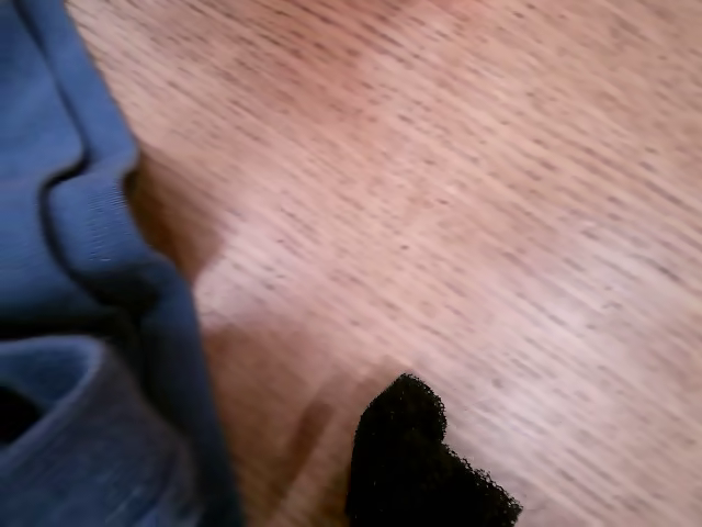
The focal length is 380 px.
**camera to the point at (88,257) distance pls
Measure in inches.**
2.8 inches

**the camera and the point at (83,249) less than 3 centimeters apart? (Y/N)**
N

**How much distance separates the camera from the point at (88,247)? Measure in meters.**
0.070 meters

